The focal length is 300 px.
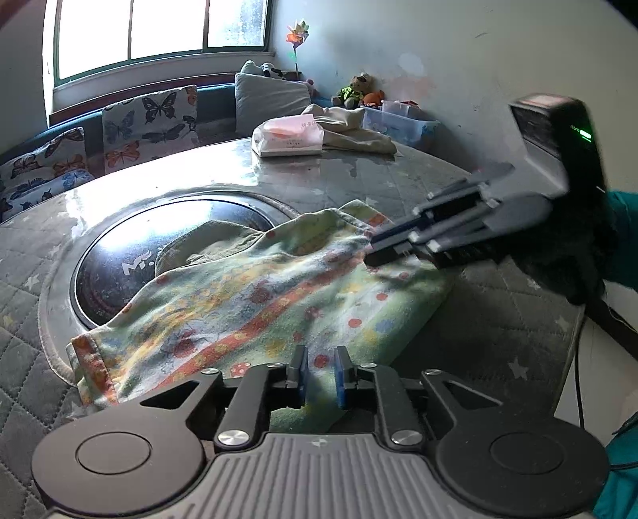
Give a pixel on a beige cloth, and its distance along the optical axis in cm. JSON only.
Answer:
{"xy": [354, 130], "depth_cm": 61.0}

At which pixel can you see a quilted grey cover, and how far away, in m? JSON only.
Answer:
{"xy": [498, 311], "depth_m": 0.246}

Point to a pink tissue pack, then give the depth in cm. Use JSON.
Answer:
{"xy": [287, 137], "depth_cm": 49.1}

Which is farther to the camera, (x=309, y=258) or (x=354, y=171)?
(x=354, y=171)

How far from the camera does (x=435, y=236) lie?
0.610ft

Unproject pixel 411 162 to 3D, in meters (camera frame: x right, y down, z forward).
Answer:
(0.187, -0.245, 0.562)

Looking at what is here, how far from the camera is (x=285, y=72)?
77.25 inches

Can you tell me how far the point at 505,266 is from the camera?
30.5cm

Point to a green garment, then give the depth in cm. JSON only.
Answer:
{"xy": [207, 243], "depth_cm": 27.2}

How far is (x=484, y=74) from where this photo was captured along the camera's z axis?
46.68 inches

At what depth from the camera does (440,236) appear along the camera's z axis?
0.599 ft

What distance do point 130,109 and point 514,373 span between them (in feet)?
6.326

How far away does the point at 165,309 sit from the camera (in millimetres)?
185

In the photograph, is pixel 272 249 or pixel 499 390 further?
pixel 272 249

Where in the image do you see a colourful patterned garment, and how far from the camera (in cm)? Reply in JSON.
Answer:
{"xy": [255, 303], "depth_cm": 19.9}

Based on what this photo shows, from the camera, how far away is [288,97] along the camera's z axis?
70.98 inches

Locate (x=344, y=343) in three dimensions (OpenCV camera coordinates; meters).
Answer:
(0.015, 0.039, 0.182)

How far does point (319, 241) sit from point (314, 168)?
0.787ft

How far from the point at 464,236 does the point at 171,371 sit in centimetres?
19.4

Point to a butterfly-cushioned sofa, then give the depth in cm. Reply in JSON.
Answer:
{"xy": [147, 119], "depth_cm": 131.1}

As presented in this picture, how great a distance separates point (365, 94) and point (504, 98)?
0.996 metres

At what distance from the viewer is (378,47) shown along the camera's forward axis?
1.566 m
